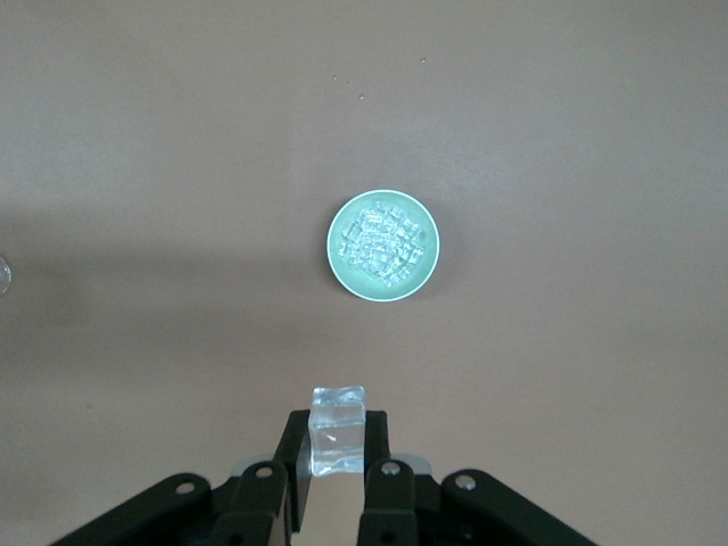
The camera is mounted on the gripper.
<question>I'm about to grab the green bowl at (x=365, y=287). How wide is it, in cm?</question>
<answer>roughly 13.6 centimeters</answer>
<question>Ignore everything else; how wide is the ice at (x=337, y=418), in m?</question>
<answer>roughly 0.017 meters</answer>
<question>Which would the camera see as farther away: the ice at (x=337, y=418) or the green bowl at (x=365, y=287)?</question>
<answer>the green bowl</answer>
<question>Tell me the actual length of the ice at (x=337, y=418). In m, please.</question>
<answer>roughly 0.026 meters</answer>
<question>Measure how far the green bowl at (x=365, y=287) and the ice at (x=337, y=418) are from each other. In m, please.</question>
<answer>roughly 0.414 meters</answer>
